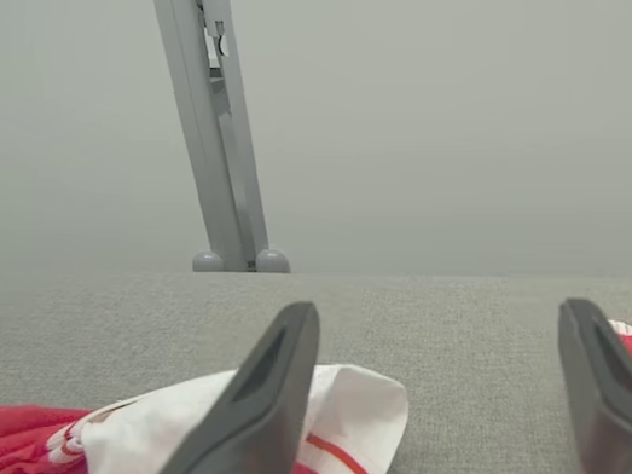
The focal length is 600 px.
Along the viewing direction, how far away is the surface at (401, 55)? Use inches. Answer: 24.1 in.
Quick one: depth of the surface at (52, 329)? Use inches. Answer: 15.3 in.
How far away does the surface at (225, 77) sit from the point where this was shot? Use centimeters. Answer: 67.2 cm.
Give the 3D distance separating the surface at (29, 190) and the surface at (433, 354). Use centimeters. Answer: 61.9 cm.
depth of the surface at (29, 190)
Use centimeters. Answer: 78.2 cm.
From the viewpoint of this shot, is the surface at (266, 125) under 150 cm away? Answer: Yes.
